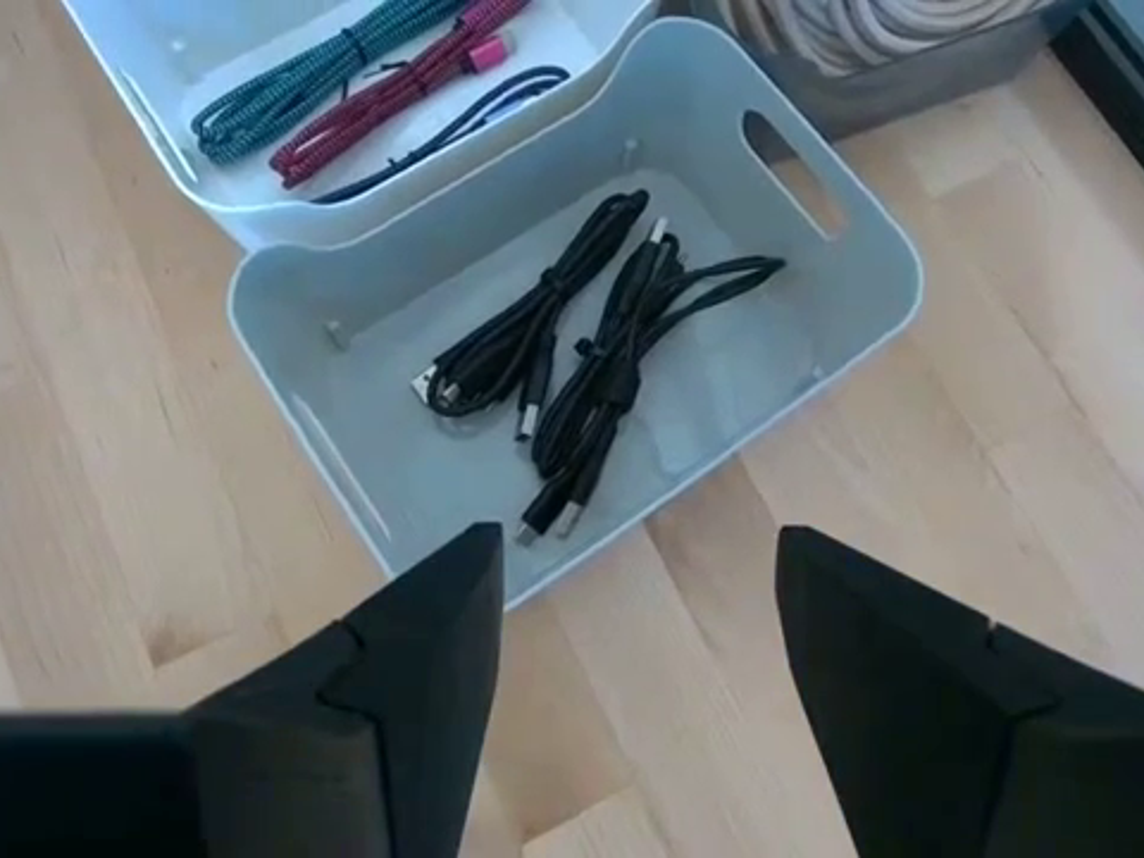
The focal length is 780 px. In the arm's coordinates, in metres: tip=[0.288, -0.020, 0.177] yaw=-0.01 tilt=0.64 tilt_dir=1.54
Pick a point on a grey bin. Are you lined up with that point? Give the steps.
Grey bin: pixel (847, 215)
Where the gripper would land if lowered vertically: (598, 618)
Offset right in the image ≈ 0.084 m
Offset up in the image ≈ 0.132 m
Image right, in the arm's axes = (cos(yaw), sin(yaw)) = (cos(-0.01), sin(-0.01)) = (1.000, -0.010)
Image up, in the arm's axes = (-sin(yaw), cos(yaw)) = (0.010, 1.000)
Move = offset right × image right + offset up × image up = 0.084 × (1.000, -0.010) + 0.132 × (0.010, 1.000) = (0.085, 0.131) m
Target = tip + move = (0.288, -0.020) + (0.085, 0.131) = (0.373, 0.111) m
Distance to move = √(0.085² + 0.131²) = 0.156 m
Lined up (within 0.02 m)? 0.156 ≥ 0.02, so no
